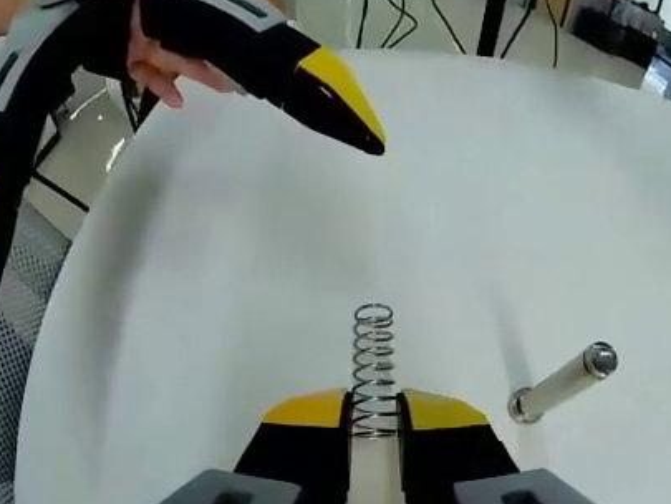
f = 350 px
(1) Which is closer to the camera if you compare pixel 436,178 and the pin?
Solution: The pin is the nearer one.
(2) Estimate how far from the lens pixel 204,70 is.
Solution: 5.8 inches, roughly.
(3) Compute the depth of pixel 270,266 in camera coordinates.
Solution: Around 7.0 inches.
